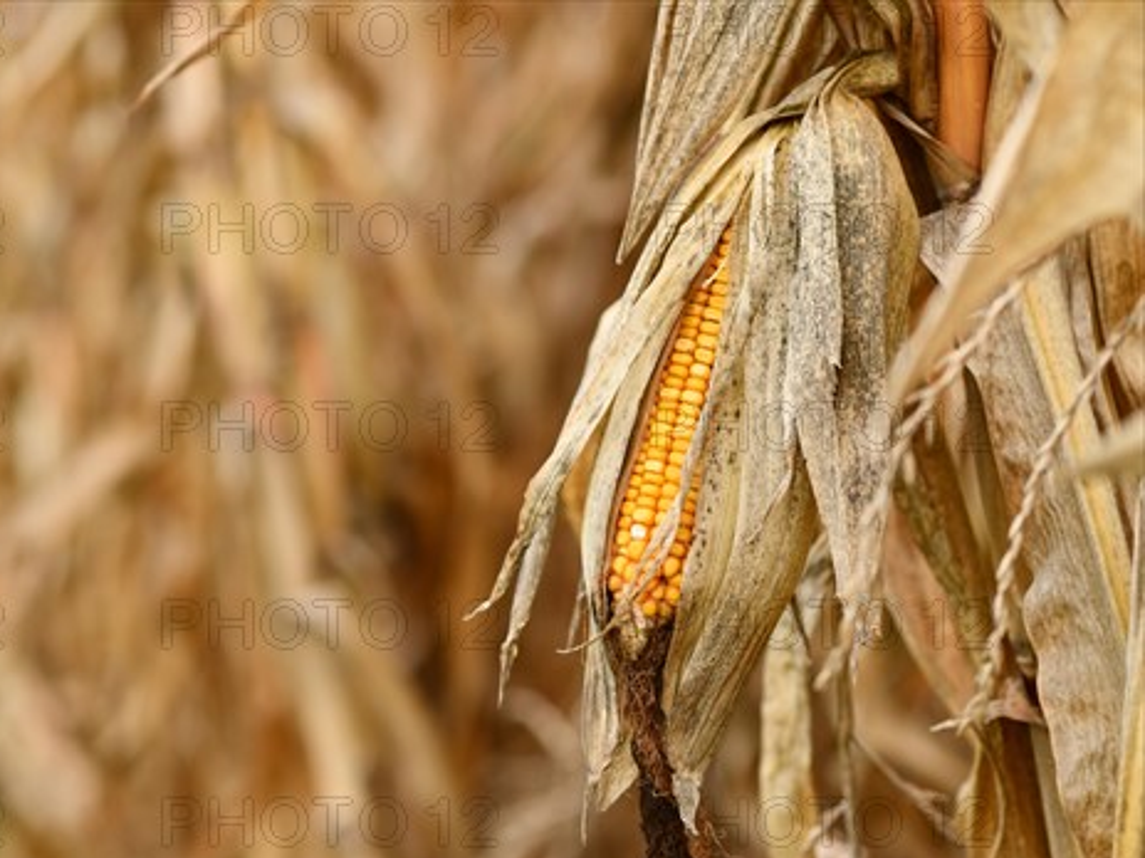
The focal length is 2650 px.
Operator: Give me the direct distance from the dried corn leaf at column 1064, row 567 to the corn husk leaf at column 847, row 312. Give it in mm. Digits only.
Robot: 129
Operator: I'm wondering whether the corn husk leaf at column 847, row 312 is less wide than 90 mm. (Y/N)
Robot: Y
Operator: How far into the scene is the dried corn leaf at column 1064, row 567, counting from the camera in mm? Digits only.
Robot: 919
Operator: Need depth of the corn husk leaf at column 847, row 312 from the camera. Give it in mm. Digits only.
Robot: 870
